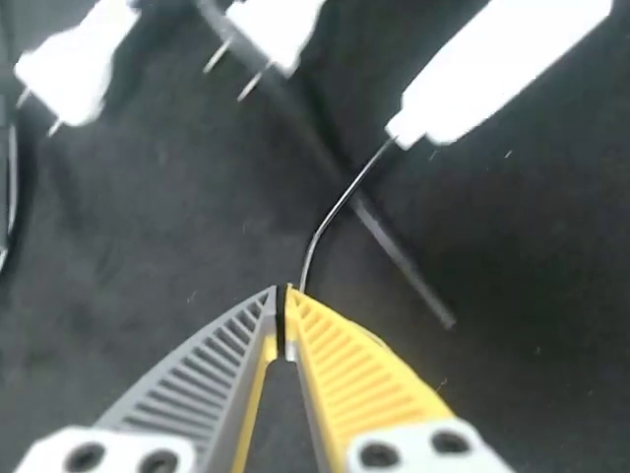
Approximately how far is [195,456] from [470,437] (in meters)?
0.045

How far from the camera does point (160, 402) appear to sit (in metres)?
0.085

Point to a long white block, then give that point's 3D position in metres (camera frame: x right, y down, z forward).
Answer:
(492, 70), at (0.054, -0.046, 0.130)

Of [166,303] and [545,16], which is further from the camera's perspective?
[166,303]

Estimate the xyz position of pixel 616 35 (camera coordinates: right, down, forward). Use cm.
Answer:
(9.4, -5.8, 13.3)

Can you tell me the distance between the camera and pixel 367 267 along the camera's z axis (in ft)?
0.508

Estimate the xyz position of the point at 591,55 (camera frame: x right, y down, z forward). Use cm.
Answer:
(8.6, -5.3, 13.5)

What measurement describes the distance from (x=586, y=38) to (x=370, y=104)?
6.6cm

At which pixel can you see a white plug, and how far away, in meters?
(74, 64), 0.130 meters

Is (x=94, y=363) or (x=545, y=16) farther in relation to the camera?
(x=94, y=363)

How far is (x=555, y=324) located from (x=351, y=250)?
0.074 meters

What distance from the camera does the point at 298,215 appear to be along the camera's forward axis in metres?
0.152

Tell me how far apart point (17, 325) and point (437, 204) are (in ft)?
0.526

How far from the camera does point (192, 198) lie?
0.503ft

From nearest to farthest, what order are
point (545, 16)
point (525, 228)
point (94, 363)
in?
point (545, 16) < point (525, 228) < point (94, 363)

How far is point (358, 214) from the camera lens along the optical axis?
151mm

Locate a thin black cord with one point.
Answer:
[331,216]

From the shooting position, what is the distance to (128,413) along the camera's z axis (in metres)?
0.081

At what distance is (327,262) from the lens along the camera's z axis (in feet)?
0.510

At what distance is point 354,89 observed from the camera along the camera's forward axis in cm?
14.2
